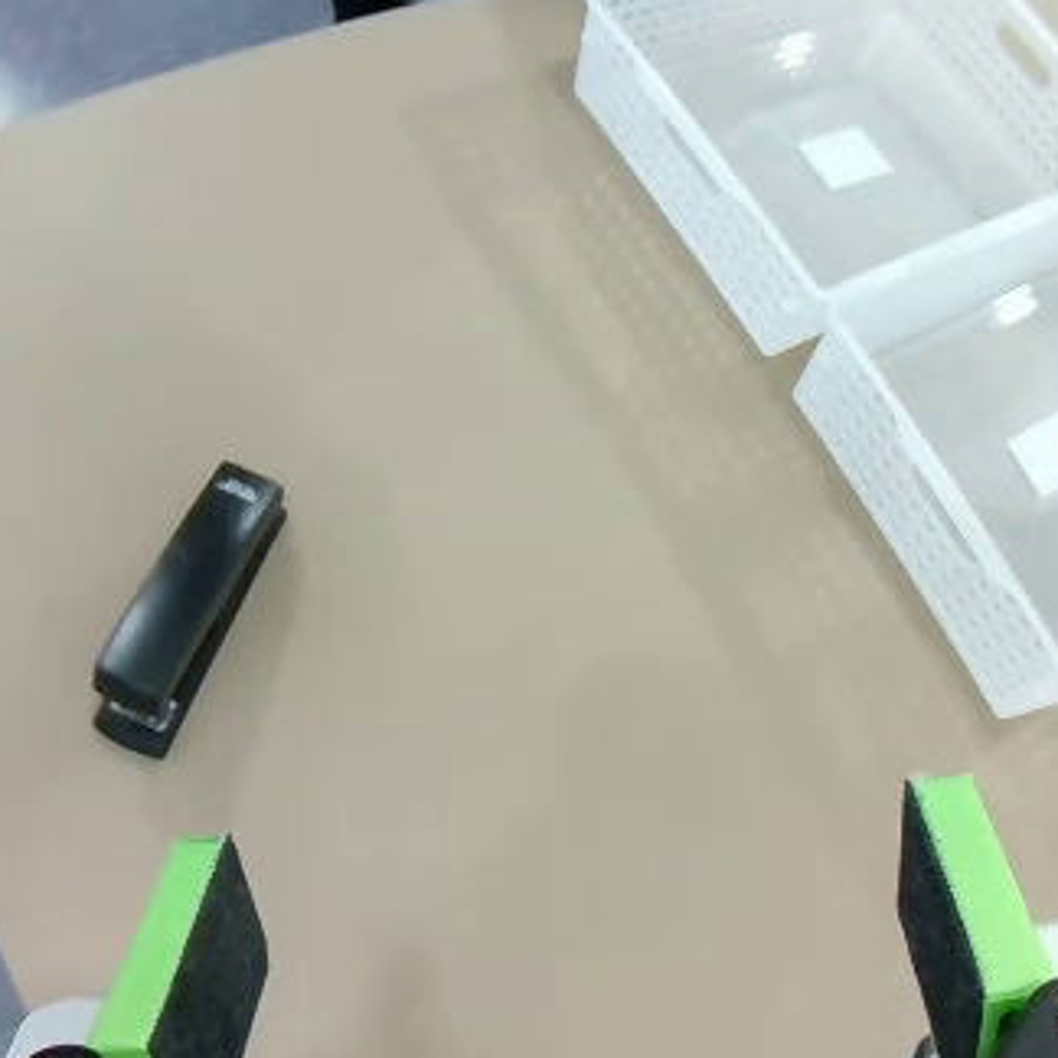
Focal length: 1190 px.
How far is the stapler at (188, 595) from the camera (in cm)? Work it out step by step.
True size: about 11.8 cm
Endpoints: (115, 739), (250, 474)
Size in the image = sqrt((250 - 115)^2 + (739 - 474)^2) = 297 px
Distance = focal length * true size / size in the image = 1190 * 11.8 / 297 = 47.3 cm
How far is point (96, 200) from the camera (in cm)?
56.1
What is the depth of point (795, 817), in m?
0.49
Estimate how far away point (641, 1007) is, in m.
0.45
